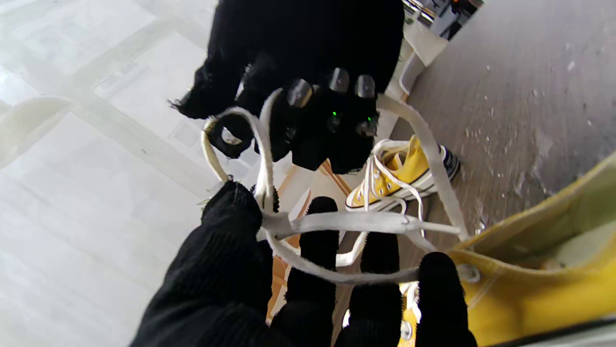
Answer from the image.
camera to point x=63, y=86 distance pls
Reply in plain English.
The photo places point x=63, y=86 at a depth of 428 millimeters.
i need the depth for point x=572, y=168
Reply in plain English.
Looking through the camera, point x=572, y=168 is about 185 millimeters away.
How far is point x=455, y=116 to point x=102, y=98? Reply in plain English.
As the crow flies, point x=455, y=116 to point x=102, y=98 is 578 millimeters.
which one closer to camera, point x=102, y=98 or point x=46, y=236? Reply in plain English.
Out of point x=102, y=98 and point x=46, y=236, closest to the camera is point x=46, y=236.
